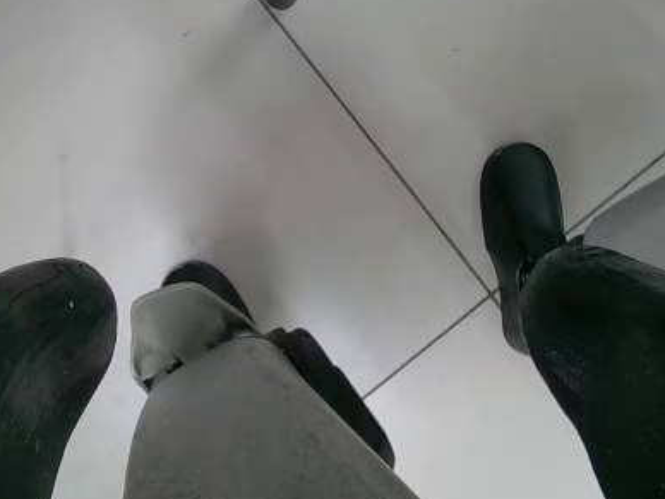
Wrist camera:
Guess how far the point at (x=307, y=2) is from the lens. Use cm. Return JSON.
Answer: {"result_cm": 61.7}
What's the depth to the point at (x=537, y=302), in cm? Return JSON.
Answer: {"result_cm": 10.3}
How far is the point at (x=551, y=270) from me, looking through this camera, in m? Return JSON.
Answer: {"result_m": 0.101}
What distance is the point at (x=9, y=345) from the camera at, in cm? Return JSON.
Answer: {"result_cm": 7.0}
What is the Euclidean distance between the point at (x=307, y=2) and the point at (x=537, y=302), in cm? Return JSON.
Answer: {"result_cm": 56.4}
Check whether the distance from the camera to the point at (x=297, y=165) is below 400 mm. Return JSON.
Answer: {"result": false}
